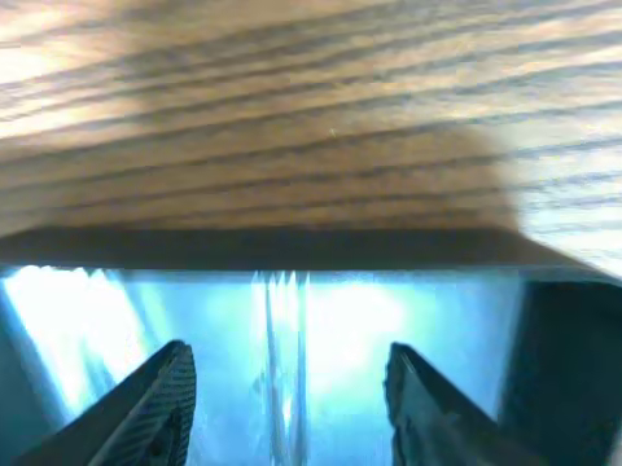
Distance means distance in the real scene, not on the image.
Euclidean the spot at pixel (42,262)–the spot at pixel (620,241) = 0.172 meters
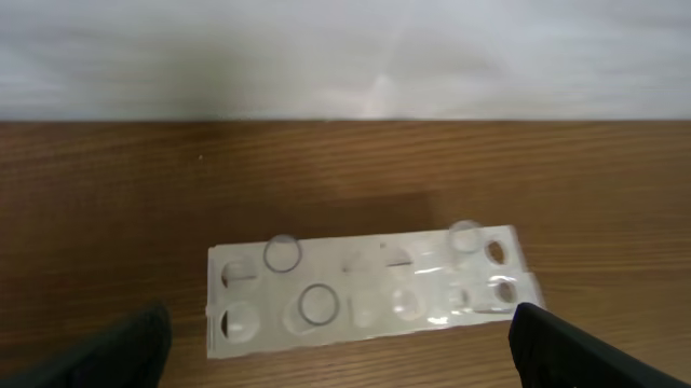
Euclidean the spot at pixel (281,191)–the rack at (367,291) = 0.136 meters
